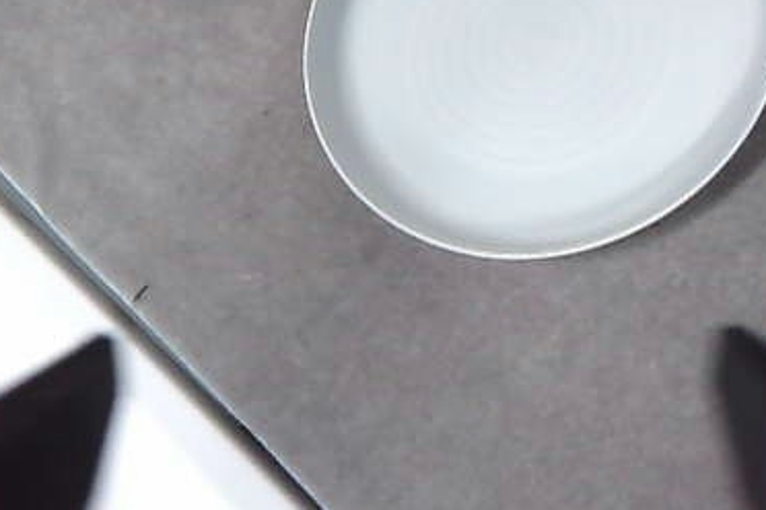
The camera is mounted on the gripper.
> Looking down from my wrist, is the plate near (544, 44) off to my left? Return JSON.
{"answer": false}
> The plate — how far ahead of the fingertips along the approach axis? (in cm) Return JSON.
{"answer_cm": 24.7}
